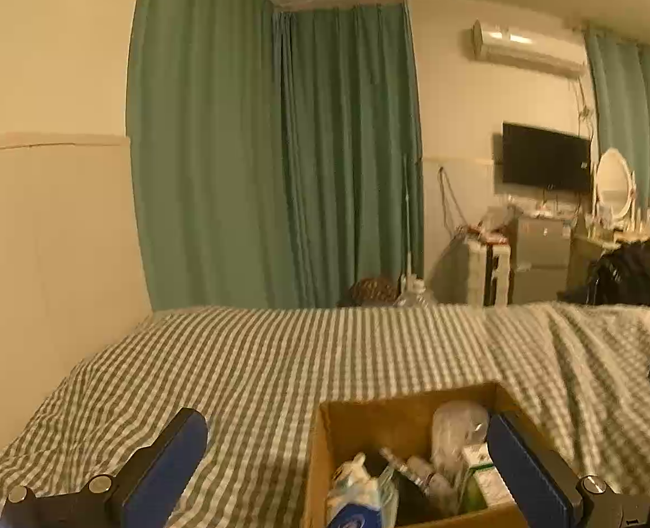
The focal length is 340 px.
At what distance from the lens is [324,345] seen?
645 mm

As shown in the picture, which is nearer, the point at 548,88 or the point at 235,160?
the point at 235,160

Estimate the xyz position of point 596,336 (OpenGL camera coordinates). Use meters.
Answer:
(0.520, -0.118, -0.489)

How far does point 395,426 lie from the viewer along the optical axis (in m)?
0.35

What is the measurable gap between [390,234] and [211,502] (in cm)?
223.5

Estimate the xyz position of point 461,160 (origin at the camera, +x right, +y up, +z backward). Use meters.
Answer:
(0.916, 0.742, -2.148)

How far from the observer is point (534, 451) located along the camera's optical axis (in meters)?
0.07

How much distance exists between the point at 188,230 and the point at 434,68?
6.558 feet

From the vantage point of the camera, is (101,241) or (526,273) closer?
(101,241)

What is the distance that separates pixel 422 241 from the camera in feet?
7.59

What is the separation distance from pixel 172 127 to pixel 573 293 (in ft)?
6.33

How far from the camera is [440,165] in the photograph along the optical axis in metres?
2.19

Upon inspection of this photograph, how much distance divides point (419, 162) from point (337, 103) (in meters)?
0.73

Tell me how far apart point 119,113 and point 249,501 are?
2.996 feet

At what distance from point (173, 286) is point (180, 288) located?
0.179 ft

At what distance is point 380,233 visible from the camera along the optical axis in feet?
8.07

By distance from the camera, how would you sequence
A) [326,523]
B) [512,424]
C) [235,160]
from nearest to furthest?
[512,424]
[326,523]
[235,160]

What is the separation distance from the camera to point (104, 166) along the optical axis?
2.235 ft

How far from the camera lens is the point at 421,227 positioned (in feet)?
7.53

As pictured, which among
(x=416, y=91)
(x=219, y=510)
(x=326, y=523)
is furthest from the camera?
(x=416, y=91)

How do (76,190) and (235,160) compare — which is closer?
(76,190)

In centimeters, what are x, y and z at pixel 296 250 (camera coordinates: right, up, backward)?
(-20.2, 9.8, -244.1)

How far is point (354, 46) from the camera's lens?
2.16m
